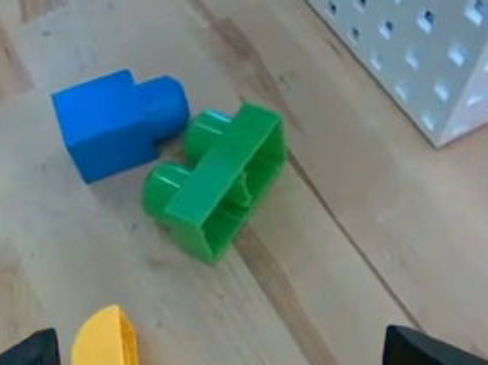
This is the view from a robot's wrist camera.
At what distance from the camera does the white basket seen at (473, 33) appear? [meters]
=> 0.200 m.
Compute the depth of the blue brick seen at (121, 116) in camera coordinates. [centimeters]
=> 24.8 cm.
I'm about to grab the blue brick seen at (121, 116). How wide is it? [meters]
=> 0.057 m.
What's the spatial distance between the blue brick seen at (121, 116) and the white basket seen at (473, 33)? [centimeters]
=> 14.1 cm.
